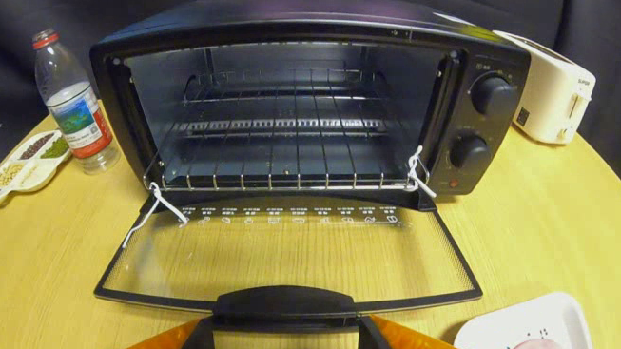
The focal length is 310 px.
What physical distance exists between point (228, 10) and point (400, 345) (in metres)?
0.29

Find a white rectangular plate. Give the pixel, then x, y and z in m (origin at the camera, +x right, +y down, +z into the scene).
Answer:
(510,331), at (0.177, 0.149, 0.194)

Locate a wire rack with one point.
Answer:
(281, 145)

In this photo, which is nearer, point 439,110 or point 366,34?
point 366,34

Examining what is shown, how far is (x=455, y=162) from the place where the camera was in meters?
0.27

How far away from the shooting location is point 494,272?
24.7 cm

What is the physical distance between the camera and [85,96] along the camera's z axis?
10.71 inches

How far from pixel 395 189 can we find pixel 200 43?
20.4cm

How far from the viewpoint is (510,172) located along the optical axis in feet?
1.17

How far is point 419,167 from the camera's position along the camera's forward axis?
27.7 cm

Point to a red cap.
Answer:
(44, 40)

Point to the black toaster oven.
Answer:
[300, 97]

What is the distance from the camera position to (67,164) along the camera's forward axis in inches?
13.71

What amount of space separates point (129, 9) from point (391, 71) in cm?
52.7

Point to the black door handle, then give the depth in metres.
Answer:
(284, 303), 0.191 metres

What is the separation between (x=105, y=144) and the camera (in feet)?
1.06

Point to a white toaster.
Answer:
(552, 92)

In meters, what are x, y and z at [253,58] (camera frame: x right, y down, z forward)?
(-0.078, -0.189, 0.409)

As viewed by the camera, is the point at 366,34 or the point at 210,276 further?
the point at 210,276

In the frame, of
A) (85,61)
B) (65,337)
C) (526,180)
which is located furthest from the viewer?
(85,61)

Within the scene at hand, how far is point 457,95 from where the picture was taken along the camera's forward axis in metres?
0.22

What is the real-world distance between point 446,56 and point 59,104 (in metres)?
0.38

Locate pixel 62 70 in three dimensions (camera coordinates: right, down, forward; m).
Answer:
(-0.261, -0.136, 0.238)
